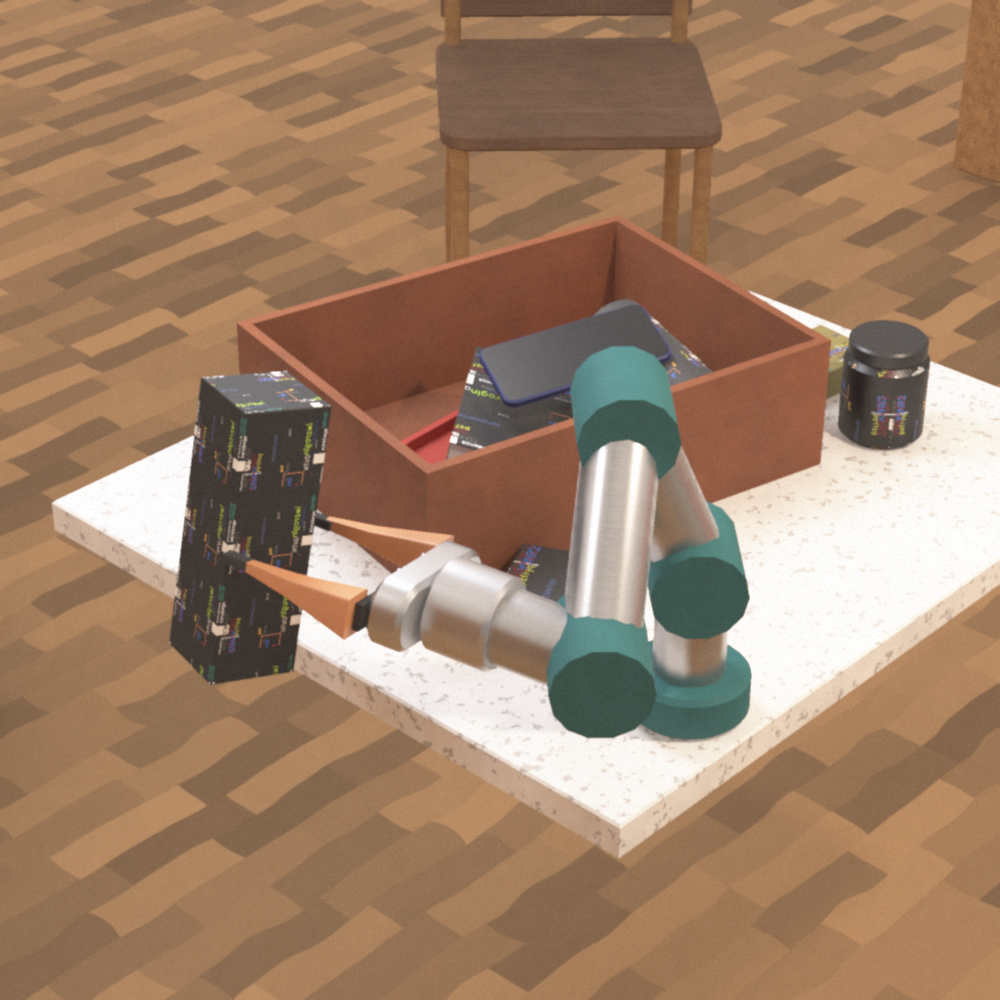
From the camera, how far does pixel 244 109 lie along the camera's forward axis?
4.998 meters

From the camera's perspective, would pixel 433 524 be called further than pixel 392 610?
Yes

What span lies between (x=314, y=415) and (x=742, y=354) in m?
0.583

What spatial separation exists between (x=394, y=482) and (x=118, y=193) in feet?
9.477

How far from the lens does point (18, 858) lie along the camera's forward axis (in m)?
2.941

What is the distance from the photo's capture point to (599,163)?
4769 millimetres

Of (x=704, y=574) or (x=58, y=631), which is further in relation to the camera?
(x=58, y=631)

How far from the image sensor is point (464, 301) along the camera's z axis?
2.158m

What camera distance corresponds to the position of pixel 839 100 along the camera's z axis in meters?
5.061

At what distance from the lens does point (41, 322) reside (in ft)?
13.666

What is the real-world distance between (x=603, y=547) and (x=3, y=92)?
3.758m

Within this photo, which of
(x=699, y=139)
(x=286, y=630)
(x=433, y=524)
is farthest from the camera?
(x=699, y=139)

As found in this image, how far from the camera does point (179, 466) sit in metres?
2.070

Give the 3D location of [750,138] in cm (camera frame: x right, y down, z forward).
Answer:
(50.7, -73.1, 488.3)

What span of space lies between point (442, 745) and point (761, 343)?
0.523 m

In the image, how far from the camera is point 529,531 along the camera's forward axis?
1.916m

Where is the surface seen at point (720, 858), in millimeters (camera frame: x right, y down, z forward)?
(269, 438, 2949)
